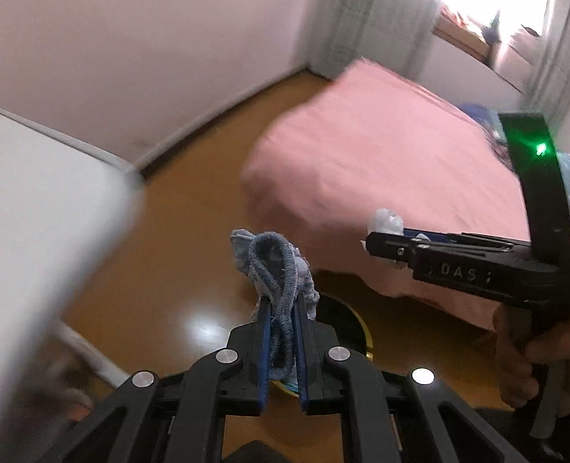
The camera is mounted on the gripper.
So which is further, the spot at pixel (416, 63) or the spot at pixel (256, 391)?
the spot at pixel (416, 63)
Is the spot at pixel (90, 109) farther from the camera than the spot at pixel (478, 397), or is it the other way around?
the spot at pixel (478, 397)
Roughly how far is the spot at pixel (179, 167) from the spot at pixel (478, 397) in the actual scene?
161.1 cm
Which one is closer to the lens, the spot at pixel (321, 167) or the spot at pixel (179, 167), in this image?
the spot at pixel (321, 167)
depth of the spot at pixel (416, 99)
143.4 cm
